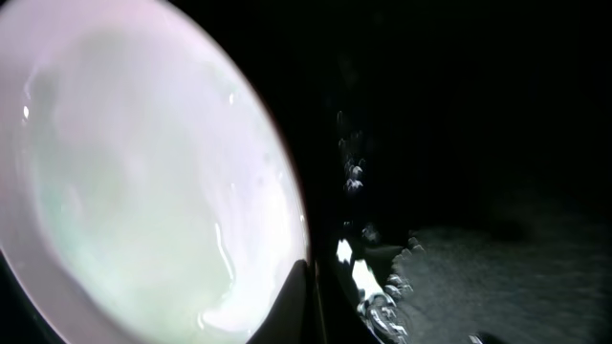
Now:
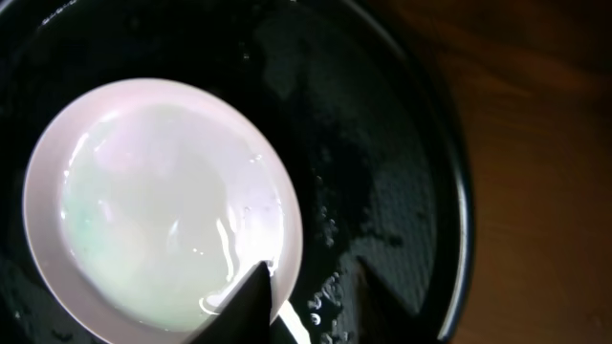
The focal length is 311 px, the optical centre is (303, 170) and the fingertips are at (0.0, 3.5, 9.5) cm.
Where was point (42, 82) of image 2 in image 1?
out of view
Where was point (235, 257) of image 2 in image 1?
[229, 257]
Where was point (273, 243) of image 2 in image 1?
[277, 237]
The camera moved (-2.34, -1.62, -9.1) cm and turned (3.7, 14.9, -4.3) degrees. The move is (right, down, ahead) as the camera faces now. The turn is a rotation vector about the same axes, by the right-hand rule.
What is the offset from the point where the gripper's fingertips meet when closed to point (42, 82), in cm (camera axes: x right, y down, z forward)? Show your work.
Match in image 1: out of view, so can't triangulate
Depth ≈ 21.2 cm
Right of the camera ≈ -18.0 cm
Down from the camera ≈ -6.1 cm
From the fingertips = (right, down, depth) - fingertips = (-18.0, -6.1, 21.2) - (0.0, 3.5, 9.5) = (-18.0, -9.6, 11.7) cm
Would closing now pinch that exact spot? no
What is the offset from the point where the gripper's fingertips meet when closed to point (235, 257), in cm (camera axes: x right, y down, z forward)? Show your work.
Match in image 1: (229, 257)
Lens distortion: small
Without the rotation = (229, 257) rotated by (-3.7, -14.9, 4.3) degrees = (125, 280)
Disparity in x = 125 - 235 = -110 px
Pixels from centre = 125 - 303 = -178 px
Depth = (focal length · move right - pixels from centre · move ahead) / disparity = (311 · (-2.34) - (-178) · (-9.1)) / (-110) = (-727.74 - 1619.8) / (-110) = -2347.54 / (-110) = 21.3 cm
Right of the camera = (x - centre x) · depth / focal length = (235 - 303) · 21.3 / 311 = -4.7 cm
Down from the camera = (y - centre y) · depth / focal length = (257 - 170) · 21.3 / 311 = 6.0 cm
From the fingertips = (right, down, depth) - fingertips = (-4.7, 6.0, 21.3) - (0.0, 3.5, 9.5) = (-4.7, 2.5, 11.8) cm
Would closing now pinch that exact spot? no
